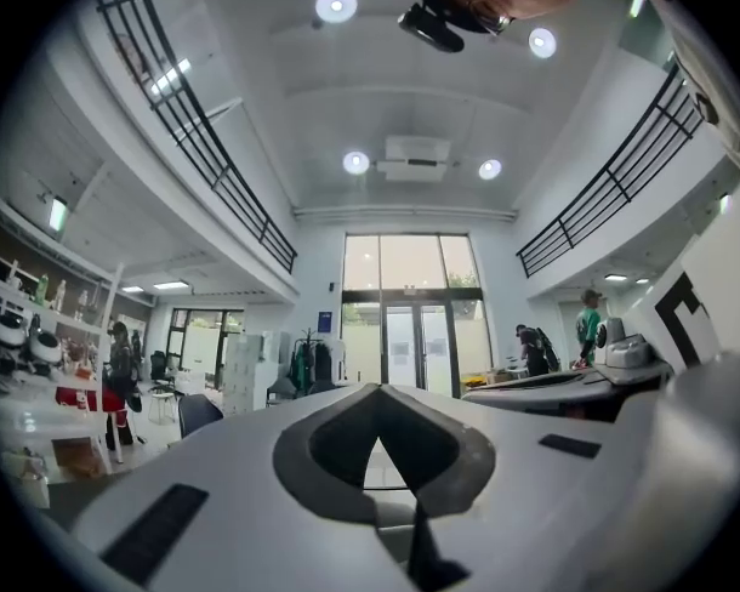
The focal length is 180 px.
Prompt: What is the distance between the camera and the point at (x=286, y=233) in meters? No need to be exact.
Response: That's 4.2m.

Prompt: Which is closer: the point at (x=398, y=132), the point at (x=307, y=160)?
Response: It's the point at (x=398, y=132).

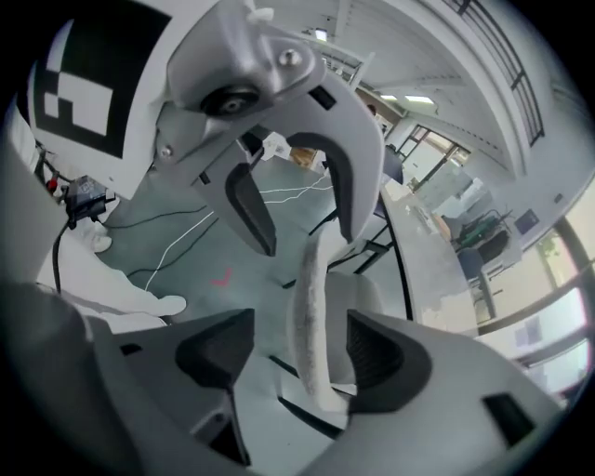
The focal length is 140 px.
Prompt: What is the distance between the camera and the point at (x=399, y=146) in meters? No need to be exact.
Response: That's 4.3m.

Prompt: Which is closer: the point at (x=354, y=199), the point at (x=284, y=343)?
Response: It's the point at (x=354, y=199).

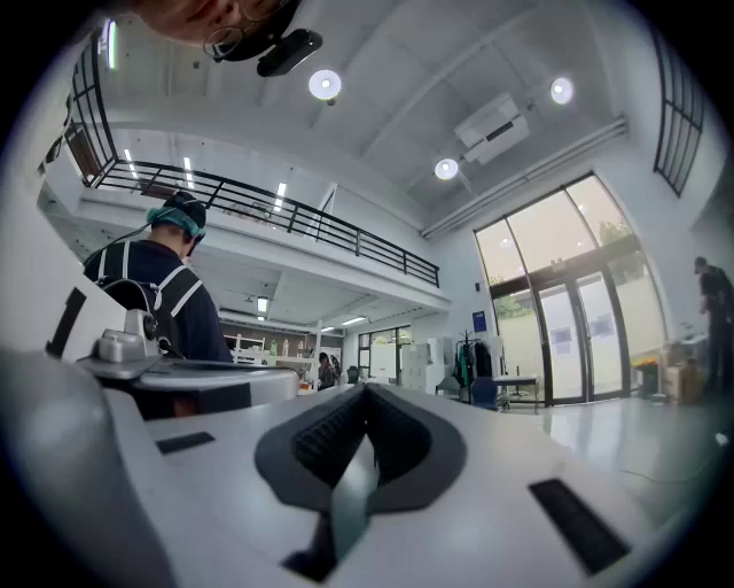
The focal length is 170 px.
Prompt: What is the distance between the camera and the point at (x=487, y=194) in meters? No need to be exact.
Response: That's 3.5m.

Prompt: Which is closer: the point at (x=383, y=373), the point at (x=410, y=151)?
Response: It's the point at (x=410, y=151).

